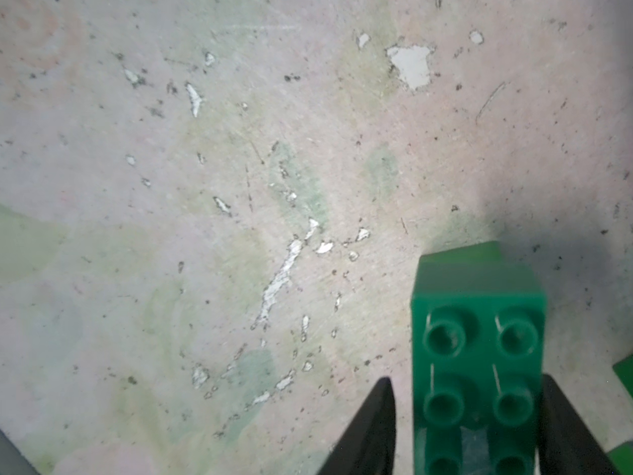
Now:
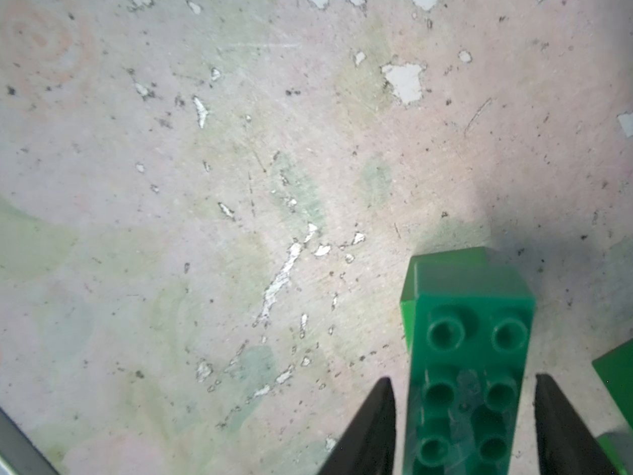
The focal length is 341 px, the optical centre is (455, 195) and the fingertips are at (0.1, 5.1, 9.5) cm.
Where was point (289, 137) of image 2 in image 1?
[289, 126]
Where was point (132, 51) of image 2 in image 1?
[120, 35]
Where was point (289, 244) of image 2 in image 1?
[289, 240]
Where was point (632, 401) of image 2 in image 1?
out of view
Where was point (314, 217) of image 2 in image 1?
[316, 212]
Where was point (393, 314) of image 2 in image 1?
[399, 315]
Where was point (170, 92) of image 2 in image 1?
[162, 78]
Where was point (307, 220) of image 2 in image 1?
[308, 216]
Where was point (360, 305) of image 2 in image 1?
[365, 306]
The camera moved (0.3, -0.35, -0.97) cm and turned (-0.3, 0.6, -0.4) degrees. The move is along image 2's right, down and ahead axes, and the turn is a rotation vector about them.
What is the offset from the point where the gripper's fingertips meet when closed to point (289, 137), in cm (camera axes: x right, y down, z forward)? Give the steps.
Match in image 1: (289, 126)
Lens distortion: small
Without the rotation = (289, 126) rotated by (0.3, -0.6, 0.4) degrees = (285, 123)
Shift in y = 123 - 137 = -14 px
Pixels from centre = 123 - 195 = -72 px
Depth = (focal length × move down - pixels from centre × move ahead) / shift = (341 × (-0.35) - (-72) × (-0.97)) / (-14) = (-119.35 - 69.84) / (-14) = -189.19 / (-14) = 13.5 cm
Right of the camera ≈ -6.6 cm
Down from the camera ≈ -2.1 cm
Offset = (right, down, depth) - fingertips = (-6.6, -2.1, 13.5) - (0.1, 5.1, 9.5) = (-6.7, -7.2, 4.0) cm
Is that point where the fingertips would close? no
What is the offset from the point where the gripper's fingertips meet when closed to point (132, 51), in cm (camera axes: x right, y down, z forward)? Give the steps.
Match in image 1: (120, 35)
Lens distortion: small
Without the rotation = (120, 35) rotated by (0.3, -0.6, 0.4) degrees = (113, 29)
Shift in y = 29 - 51 = -22 px
Pixels from centre = 29 - 195 = -166 px
Depth = (focal length × move down - pixels from centre × move ahead) / shift = (341 × (-0.35) - (-166) × (-0.97)) / (-22) = (-119.35 - 161.02) / (-22) = -280.37 / (-22) = 12.7 cm
Right of the camera ≈ -12.1 cm
Down from the camera ≈ -5.0 cm
Offset = (right, down, depth) - fingertips = (-12.1, -5.0, 12.7) - (0.1, 5.1, 9.5) = (-12.2, -10.1, 3.2) cm
Is that point where the fingertips would close? no
